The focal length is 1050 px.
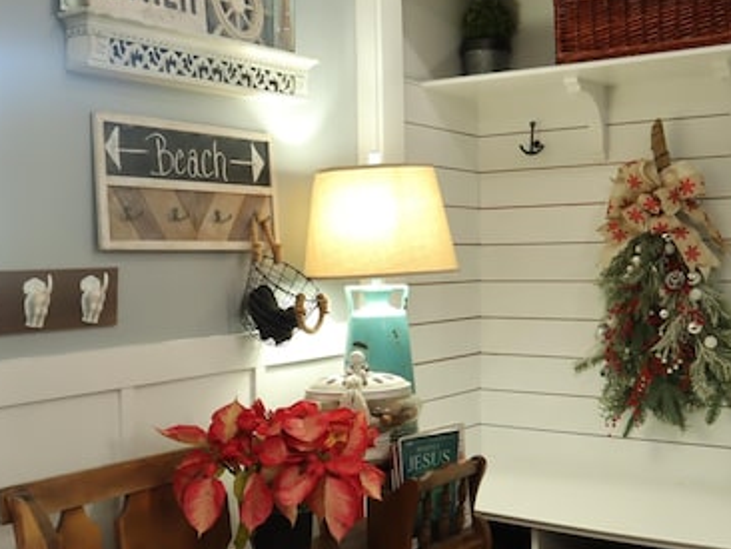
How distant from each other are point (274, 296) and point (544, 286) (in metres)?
1.24

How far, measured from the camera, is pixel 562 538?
306 centimetres

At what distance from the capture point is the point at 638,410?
3245 millimetres

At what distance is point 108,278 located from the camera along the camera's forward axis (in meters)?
2.24

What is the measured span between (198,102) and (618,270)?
1.44 meters

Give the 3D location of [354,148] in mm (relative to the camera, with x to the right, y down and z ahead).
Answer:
(-33, -360, 3054)

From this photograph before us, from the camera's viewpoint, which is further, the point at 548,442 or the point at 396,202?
the point at 548,442

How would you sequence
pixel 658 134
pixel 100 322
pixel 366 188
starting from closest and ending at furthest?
pixel 100 322 < pixel 366 188 < pixel 658 134

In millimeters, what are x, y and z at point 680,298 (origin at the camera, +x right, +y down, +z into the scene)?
(917, 73, 3159)

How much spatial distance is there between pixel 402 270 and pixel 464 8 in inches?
54.4

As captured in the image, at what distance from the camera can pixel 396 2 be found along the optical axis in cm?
309

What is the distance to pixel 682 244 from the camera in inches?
124

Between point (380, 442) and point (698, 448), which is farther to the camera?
point (698, 448)

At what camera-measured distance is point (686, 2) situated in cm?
296

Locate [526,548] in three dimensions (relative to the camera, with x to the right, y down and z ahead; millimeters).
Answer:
(483, 825, 3179)

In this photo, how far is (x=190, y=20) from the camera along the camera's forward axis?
240 centimetres

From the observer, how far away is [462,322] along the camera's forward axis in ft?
11.7

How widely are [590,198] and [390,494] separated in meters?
1.51

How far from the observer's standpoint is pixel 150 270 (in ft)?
7.75

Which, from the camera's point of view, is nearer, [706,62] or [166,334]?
[166,334]

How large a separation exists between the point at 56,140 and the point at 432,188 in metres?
0.99

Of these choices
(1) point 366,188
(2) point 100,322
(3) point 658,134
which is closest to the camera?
(2) point 100,322

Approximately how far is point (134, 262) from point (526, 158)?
1.68 metres
